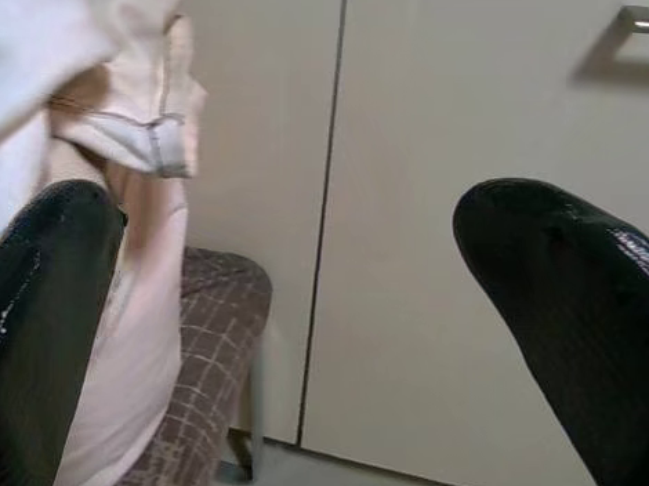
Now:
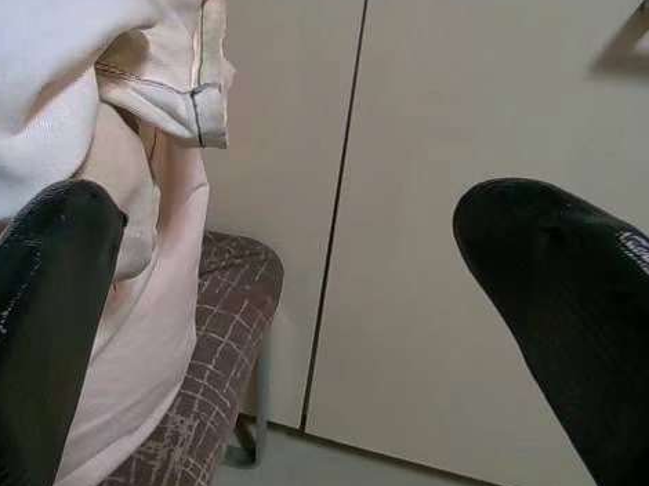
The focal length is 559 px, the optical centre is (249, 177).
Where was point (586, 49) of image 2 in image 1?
[566, 58]
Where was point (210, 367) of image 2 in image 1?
[196, 391]
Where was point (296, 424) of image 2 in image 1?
[291, 439]
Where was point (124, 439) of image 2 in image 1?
[107, 470]
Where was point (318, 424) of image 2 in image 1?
[313, 438]
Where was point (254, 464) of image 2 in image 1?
[251, 481]
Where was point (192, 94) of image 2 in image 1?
[151, 127]
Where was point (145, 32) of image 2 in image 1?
[104, 64]
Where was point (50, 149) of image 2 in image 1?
out of view
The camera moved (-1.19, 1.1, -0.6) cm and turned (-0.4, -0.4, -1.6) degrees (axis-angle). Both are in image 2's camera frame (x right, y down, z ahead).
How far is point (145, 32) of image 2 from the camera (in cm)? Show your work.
In image 1: (104, 64)
Lens distortion: small
Without the rotation = (104, 64) rotated by (0.4, 0.4, 1.6) degrees = (111, 56)
Disparity in x = 111 − 145 = -34 px
Pixels from centre = 111 − 249 = -138 px
Depth = (focal length × move right − pixels from centre × move ahead) / disparity = (559 × (-1.19) − (-138) × (-0.6)) / (-34) = (-665.21 − 82.8) / (-34) = -748.01 / (-34) = 22.0 cm
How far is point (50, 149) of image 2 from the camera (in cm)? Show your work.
In image 1: out of view, so can't triangulate
Depth by eye ≈ 16.1 cm
